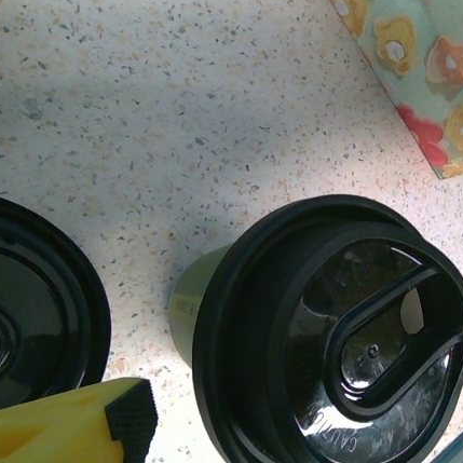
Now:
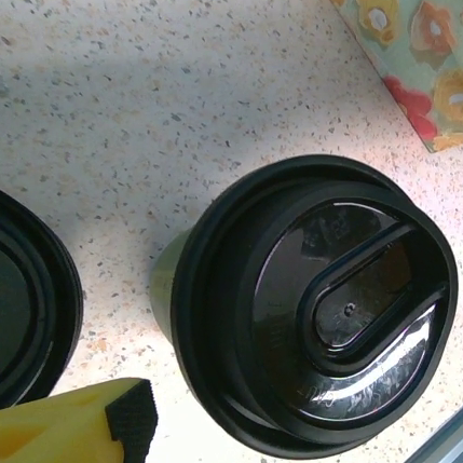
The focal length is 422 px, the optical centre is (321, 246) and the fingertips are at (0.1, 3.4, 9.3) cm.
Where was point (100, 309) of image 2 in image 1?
[120, 329]
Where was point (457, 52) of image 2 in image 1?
out of view
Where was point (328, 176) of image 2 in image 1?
[356, 215]
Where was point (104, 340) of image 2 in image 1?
[122, 360]
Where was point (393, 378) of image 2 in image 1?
[412, 423]
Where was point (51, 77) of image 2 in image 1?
[82, 100]
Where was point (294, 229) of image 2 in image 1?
[327, 267]
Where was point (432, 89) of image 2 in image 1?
[444, 119]
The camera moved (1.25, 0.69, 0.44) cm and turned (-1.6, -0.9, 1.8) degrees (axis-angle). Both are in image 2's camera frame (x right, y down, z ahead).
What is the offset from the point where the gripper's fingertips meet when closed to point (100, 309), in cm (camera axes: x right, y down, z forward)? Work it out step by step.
Same point in image 1: (120, 329)
Lens distortion: small
Corrected for the turn = (120, 329) rotated by (1.6, 0.9, -1.8) degrees = (132, 322)
Disparity in x = 132 - 100 = 32 px
Pixels from centre = 132 - 321 = -189 px
Depth = (focal length * move right - pixels from centre * move ahead) / disparity = (422 * 1.25 - (-189) * 0.44) / 32 = (527.5 - (-83.16)) / 32 = 610.66 / 32 = 19.1 cm
Right of the camera = (x - centre x) * depth / focal length = (100 - 321) * 19.1 / 422 = -10.0 cm
Down from the camera = (y - centre y) * depth / focal length = (309 - 246) * 19.1 / 422 = 2.9 cm
Offset = (right, down, depth) - fingertips = (-10.0, 2.9, 19.1) - (0.1, 3.4, 9.3) = (-10.1, -0.5, 9.8) cm
If I closed now, would that point be between the fingertips? no
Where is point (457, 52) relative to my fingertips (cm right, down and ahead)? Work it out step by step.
Same point in image 1: out of view, so can't triangulate
Estimated depth ≈ 24.3 cm
Right of the camera = (x - centre x) * depth / focal length = (457 - 321) * 24.3 / 422 = 7.8 cm
Down from the camera = (y - centre y) * depth / focal length = (52 - 246) * 24.3 / 422 = -11.2 cm
Offset = (right, down, depth) - fingertips = (7.8, -11.2, 24.3) - (0.1, 3.4, 9.3) = (7.7, -14.6, 15.0) cm
If I closed now, would that point be between the fingertips? no
